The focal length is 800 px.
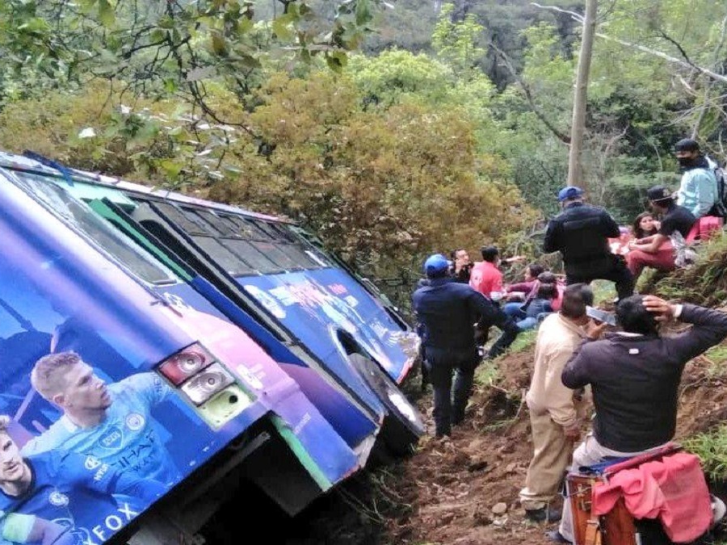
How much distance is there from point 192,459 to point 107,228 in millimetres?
1620

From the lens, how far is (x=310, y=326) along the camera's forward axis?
20.7 feet

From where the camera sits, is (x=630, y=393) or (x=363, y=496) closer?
(x=630, y=393)

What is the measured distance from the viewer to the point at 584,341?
14.2 ft

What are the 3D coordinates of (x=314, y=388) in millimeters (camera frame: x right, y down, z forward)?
(-261, 625, 4345)

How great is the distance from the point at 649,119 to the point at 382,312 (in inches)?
627

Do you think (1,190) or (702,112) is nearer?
(1,190)

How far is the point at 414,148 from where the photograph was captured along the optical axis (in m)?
15.3

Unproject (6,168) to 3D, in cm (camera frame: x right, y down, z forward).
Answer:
(-183, -53, 424)

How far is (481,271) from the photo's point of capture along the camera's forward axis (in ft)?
31.8

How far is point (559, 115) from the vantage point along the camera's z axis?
26.9m

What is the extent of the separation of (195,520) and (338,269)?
754 centimetres

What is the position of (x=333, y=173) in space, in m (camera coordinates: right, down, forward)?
(-0.55, -1.79, 14.69)

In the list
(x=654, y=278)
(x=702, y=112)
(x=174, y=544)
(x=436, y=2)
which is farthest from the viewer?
(x=436, y=2)

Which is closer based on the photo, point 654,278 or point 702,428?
point 702,428

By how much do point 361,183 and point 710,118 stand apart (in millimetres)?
9138

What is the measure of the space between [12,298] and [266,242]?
5.04m

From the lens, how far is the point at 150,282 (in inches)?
158

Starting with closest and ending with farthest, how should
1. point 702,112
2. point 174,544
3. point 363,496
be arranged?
point 174,544
point 363,496
point 702,112

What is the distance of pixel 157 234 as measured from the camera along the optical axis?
5.09 m

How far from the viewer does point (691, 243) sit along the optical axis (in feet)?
23.1

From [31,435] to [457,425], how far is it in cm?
462

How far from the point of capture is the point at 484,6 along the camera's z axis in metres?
45.0
